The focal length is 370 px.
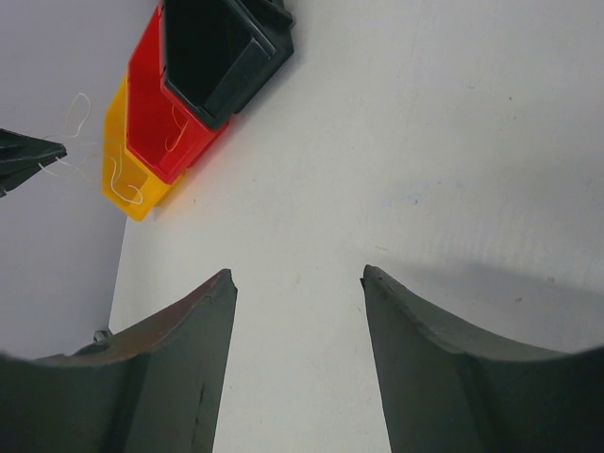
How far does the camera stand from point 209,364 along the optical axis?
107mm

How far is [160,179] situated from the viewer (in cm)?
45.9

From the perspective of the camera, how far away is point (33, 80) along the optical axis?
2.059 ft

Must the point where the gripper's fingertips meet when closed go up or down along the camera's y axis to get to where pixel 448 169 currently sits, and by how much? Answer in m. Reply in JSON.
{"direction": "up", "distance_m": 0.053}

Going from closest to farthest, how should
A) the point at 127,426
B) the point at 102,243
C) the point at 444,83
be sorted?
the point at 127,426
the point at 444,83
the point at 102,243

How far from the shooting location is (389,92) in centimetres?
24.7

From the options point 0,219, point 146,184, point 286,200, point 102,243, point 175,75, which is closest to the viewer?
point 286,200

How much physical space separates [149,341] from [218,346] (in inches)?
1.63

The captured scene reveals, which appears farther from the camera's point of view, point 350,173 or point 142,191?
point 142,191

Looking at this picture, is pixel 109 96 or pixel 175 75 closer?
pixel 175 75

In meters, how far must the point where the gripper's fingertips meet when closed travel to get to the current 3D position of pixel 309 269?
0.138

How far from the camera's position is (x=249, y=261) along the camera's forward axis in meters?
0.351

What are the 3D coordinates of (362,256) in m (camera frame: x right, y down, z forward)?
(0.040, 0.016, 0.248)

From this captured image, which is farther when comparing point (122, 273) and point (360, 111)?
point (122, 273)

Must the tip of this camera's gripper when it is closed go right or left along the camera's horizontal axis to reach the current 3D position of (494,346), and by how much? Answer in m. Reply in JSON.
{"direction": "right", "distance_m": 0.038}

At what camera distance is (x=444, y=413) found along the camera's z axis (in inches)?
2.65

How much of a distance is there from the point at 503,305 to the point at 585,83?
0.107 meters

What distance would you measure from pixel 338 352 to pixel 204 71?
1.038 ft

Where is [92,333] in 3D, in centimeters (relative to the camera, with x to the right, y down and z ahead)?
(-43.3, 21.0, 75.3)

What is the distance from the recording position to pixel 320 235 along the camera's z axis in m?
0.282

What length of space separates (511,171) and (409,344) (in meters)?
0.134

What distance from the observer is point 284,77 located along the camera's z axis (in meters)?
0.345

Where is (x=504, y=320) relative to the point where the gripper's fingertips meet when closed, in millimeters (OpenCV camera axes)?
(98, 25, 27)

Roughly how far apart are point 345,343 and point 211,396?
0.153 metres

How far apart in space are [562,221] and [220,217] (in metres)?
0.320

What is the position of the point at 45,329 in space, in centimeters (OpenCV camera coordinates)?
(-49.3, 18.8, 69.9)

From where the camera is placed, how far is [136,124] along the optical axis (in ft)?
1.495
